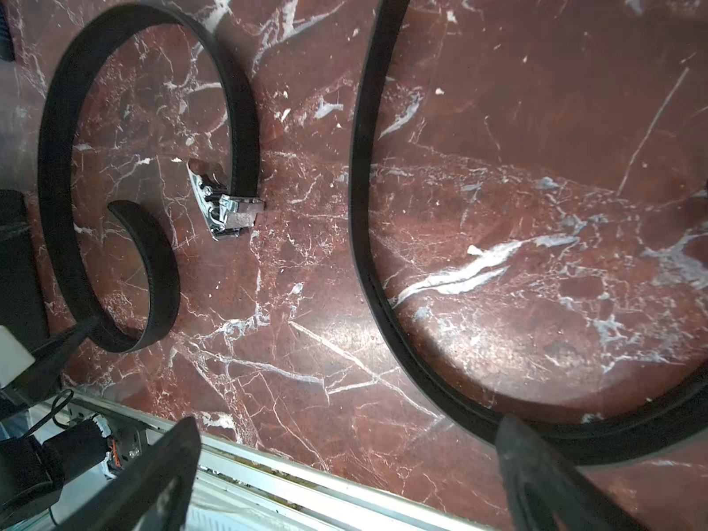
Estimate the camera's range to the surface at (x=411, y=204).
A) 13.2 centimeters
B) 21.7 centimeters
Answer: B
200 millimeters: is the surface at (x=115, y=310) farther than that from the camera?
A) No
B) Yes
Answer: B
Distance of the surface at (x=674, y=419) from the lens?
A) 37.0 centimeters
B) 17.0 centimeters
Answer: B
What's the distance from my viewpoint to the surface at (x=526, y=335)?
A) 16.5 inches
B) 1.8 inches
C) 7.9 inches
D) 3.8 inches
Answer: C
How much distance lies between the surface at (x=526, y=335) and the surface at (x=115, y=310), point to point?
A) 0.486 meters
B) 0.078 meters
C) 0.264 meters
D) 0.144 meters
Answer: A
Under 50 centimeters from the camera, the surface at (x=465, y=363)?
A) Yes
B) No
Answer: A
